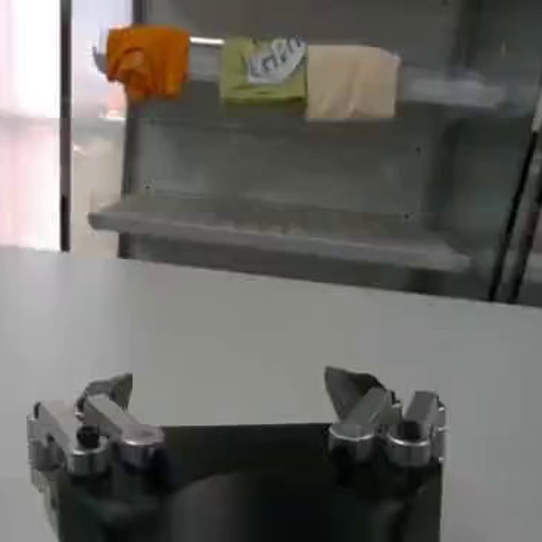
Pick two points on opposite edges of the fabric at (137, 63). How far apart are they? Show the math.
Actual span ≈ 18.2 cm
Opposite edges: (108, 62), (188, 65)
Span in the image = √((188 − 108)² + (65 − 62)²) = 80 px
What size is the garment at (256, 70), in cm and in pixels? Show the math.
Actual span ≈ 18.2 cm
Opposite edges: (221, 70), (305, 70)
Span in the image = 305 − 221 = 84 px
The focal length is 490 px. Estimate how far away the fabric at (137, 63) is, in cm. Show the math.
Distance from the camera = focal length × actual span ÷ span in the image = 490 × 18.2 ÷ 80 = 111.5 cm
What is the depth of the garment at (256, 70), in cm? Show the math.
Distance from the camera = focal length × actual span ÷ span in the image = 490 × 18.2 ÷ 84 = 106.2 cm
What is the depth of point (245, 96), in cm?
106.1
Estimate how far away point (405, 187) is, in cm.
144.3
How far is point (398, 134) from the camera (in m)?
1.406
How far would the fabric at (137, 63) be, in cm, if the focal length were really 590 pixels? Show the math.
Distance from the camera = focal length × actual span ÷ span in the image = 590 × 18.2 ÷ 80 = 134.2 cm
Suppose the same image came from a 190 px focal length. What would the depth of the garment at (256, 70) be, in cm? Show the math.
Distance from the camera = focal length × actual span ÷ span in the image = 190 × 18.2 ÷ 84 = 41.2 cm
